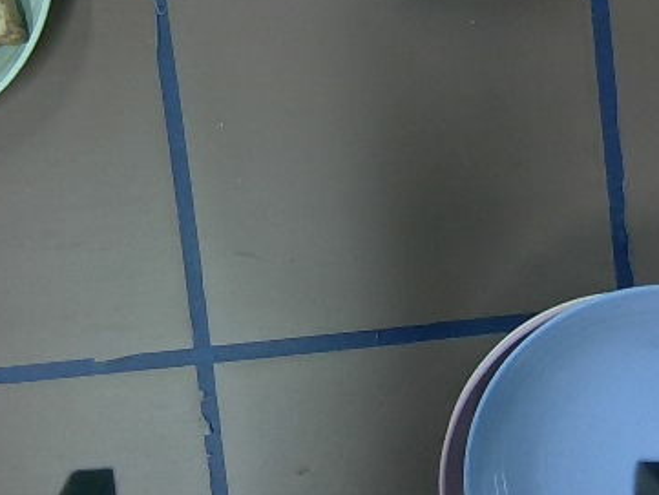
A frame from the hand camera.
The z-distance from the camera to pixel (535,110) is 0.474 metres.
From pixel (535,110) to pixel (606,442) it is 0.190 metres.
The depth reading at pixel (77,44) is 0.475 metres.
